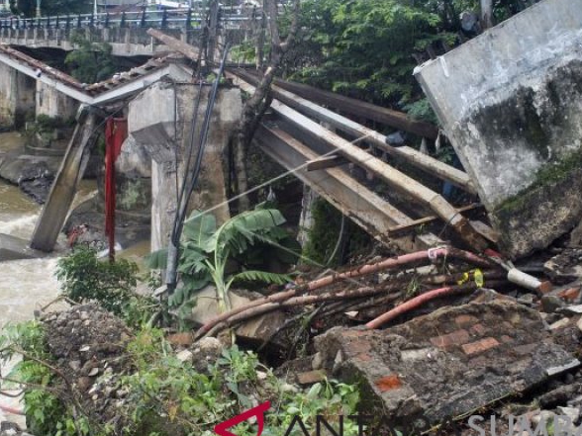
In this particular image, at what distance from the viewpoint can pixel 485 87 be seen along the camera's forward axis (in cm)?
556

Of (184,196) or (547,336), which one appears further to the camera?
(184,196)

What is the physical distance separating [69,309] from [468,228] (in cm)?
330

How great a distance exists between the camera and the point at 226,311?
5.66 meters

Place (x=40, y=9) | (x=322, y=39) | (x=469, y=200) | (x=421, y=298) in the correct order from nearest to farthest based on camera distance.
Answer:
1. (x=421, y=298)
2. (x=469, y=200)
3. (x=322, y=39)
4. (x=40, y=9)

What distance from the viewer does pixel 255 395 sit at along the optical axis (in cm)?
318

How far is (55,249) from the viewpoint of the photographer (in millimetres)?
12428

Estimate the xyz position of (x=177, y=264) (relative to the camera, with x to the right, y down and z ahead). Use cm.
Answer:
(-119, 49, 662)

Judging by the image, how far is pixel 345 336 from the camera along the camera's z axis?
3.78 m

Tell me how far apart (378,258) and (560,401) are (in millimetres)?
2643

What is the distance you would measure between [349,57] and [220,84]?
5.87ft

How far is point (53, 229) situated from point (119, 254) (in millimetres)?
1555

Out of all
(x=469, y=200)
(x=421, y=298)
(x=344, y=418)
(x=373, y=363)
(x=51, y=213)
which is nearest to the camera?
(x=344, y=418)

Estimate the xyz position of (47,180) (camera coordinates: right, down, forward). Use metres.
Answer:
(-7.16, -1.10, 18.47)

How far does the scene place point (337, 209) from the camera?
24.0 feet

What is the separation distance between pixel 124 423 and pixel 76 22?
68.9 feet

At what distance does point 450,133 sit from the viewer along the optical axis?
547cm

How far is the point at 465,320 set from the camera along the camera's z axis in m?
4.13

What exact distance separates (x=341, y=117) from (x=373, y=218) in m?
1.76

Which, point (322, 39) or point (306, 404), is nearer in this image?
point (306, 404)

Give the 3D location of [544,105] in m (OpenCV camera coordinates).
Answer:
(2.26, -1.00, 5.68)

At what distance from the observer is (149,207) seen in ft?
45.4
